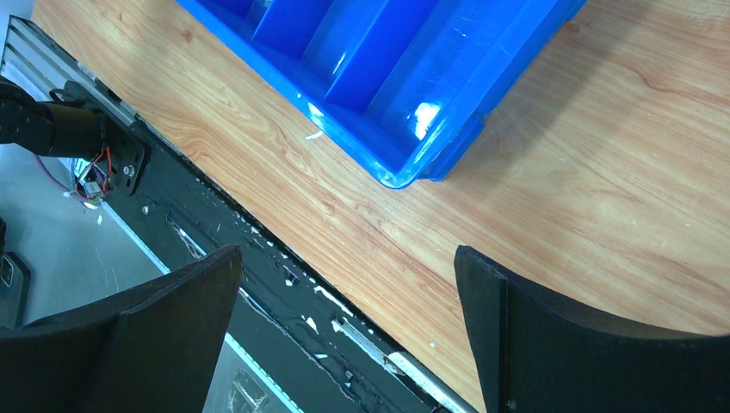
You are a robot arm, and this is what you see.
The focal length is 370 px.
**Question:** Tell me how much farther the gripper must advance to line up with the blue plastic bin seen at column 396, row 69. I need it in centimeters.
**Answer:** Around 18.7 centimeters forward.

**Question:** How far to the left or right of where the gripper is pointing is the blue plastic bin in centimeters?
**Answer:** Close to 3.3 centimeters to the right.

